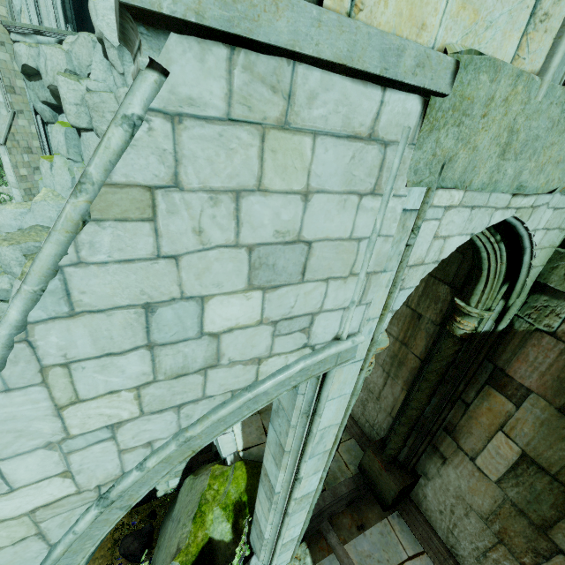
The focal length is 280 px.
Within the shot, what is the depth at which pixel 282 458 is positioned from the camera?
11.8ft

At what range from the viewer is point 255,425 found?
762 centimetres

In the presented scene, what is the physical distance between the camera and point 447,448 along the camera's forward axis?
552cm

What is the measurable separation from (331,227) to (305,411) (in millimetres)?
2208

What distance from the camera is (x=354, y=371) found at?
2.88m

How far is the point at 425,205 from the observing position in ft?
6.81

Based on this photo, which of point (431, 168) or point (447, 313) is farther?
point (447, 313)

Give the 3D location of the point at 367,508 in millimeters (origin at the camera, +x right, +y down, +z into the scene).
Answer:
(1926, 5099, 6387)

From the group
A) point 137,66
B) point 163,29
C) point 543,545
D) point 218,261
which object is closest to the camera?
point 163,29

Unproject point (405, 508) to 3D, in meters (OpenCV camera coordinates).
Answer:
(2.79, 5.14, 6.41)

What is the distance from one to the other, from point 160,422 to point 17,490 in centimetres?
87

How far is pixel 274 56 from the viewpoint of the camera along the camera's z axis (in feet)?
3.95

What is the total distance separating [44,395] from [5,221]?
24.0 metres

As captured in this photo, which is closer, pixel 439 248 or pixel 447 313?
pixel 439 248

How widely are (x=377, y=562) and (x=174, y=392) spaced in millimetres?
6613

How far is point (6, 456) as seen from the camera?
62.4 inches

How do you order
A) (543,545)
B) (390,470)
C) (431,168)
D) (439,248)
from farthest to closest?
(390,470) → (543,545) → (439,248) → (431,168)

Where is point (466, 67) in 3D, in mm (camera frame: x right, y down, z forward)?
(1062, -1240, 1630)

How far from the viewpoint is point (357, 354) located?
275cm

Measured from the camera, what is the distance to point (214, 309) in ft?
5.64

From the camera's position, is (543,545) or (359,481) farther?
(359,481)

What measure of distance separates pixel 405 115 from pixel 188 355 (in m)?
1.95

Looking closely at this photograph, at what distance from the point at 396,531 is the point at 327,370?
6.13 m
